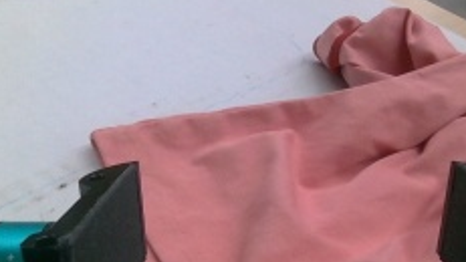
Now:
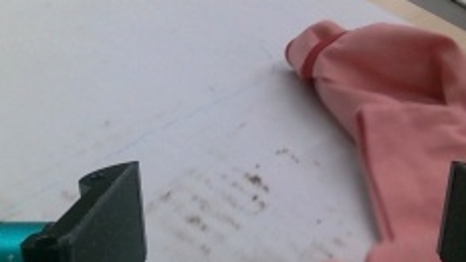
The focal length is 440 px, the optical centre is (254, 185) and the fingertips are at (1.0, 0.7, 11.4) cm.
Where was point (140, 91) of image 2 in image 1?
[182, 78]
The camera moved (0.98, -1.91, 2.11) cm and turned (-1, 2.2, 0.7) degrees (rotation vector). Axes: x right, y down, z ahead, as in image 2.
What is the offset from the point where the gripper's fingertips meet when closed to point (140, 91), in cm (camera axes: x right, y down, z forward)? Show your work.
In image 1: (182, 78)
Lens distortion: small
Without the rotation = (182, 78) rotated by (1, -2.2, -0.7) degrees = (163, 70)
Disparity in x = 163 - 140 = 23 px
Pixels from centre = 163 - 254 = -91 px
Depth = (focal length * move right - pixels from centre * move ahead) / disparity = (440 * 0.98 - (-91) * 2.11) / 23 = (431.2 - (-192.01)) / 23 = 623.21 / 23 = 27.1 cm
Right of the camera = (x - centre x) * depth / focal length = (140 - 254) * 27.1 / 440 = -7.0 cm
Down from the camera = (y - centre y) * depth / focal length = (91 - 185) * 27.1 / 440 = -5.8 cm
From the fingertips = (right, down, depth) - fingertips = (-7.0, -5.8, 27.1) - (1.0, 0.7, 11.4) = (-8.0, -6.5, 15.7) cm
Would the fingertips close on that exact spot? no
